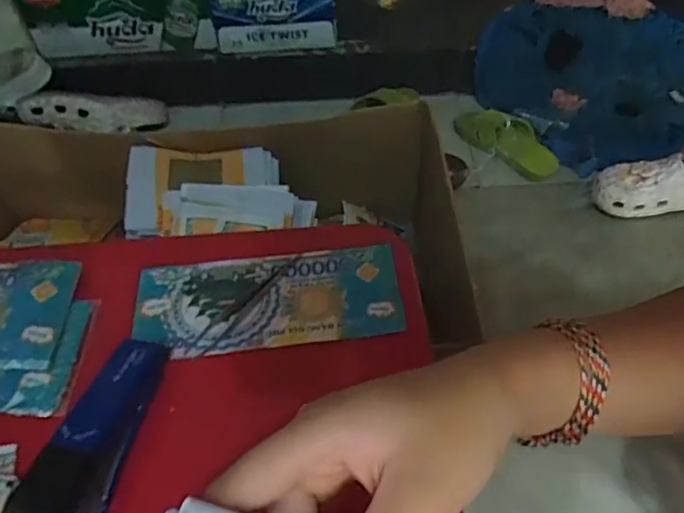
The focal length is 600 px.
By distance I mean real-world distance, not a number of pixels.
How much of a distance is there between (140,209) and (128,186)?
0.155 ft

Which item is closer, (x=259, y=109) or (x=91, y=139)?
(x=91, y=139)

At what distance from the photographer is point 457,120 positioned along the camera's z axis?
3.907 feet

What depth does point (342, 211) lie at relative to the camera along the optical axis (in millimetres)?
969

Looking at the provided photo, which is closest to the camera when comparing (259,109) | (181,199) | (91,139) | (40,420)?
(40,420)

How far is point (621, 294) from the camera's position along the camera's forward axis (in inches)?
39.03

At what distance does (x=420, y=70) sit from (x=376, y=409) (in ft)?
3.637

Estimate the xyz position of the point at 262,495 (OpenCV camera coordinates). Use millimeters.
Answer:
(-27, 82, 206)

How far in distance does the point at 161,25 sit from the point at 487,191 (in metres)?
0.696

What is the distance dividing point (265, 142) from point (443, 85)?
55.1 centimetres

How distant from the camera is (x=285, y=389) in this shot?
0.960ft

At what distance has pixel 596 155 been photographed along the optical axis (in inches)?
44.62

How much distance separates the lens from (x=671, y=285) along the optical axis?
1001 mm

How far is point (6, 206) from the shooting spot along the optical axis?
0.965m

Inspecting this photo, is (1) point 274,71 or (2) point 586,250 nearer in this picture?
(2) point 586,250

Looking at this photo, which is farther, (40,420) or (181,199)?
(181,199)

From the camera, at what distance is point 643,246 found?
101.5cm

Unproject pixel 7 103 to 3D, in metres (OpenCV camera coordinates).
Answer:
(-0.650, -0.299, 1.191)

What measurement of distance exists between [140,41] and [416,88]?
565 millimetres

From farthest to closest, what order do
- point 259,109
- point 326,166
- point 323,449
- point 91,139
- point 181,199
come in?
point 259,109 > point 326,166 > point 91,139 > point 181,199 > point 323,449

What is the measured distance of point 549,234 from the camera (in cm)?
101.8

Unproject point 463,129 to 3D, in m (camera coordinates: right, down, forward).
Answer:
(0.241, -0.253, 1.178)

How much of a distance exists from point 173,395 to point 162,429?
17 mm
